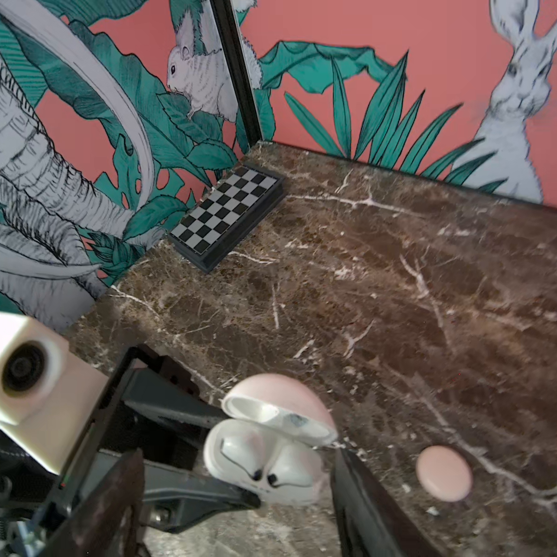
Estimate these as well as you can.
For which would a laser rangefinder at the camera measure a shorter light flight time: the pink round disc or the earbud at (295, 469)?
1: the pink round disc
2: the earbud
2
For a time-of-flight sensor at the lens, would the earbud at (295, 469) or the pink round disc return its echo later? Choose the earbud at (295, 469) or the pink round disc.
1: the pink round disc
2: the earbud
1
Imagine arms parked at each side of the frame. Which arm, left or right, would need to stretch less to reach the pink round disc?
1: left
2: right
2
If the camera image were flipped horizontally, on which side of the earbud at (295, 469) would the pink round disc appear, left or right?
1: right
2: left
2
